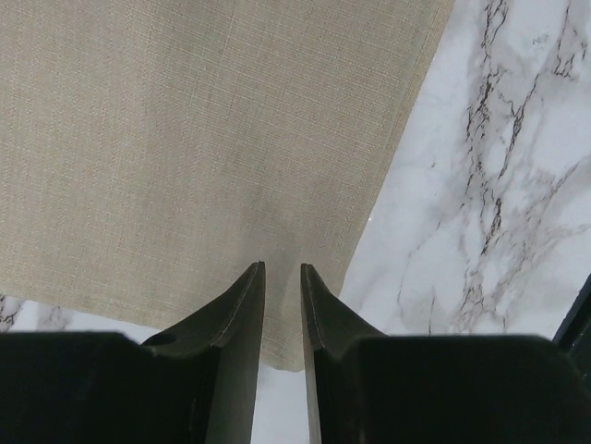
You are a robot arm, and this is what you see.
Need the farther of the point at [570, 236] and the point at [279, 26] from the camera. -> point at [570, 236]
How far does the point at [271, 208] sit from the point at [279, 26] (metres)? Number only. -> 0.077
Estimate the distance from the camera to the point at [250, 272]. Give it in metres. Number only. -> 0.131
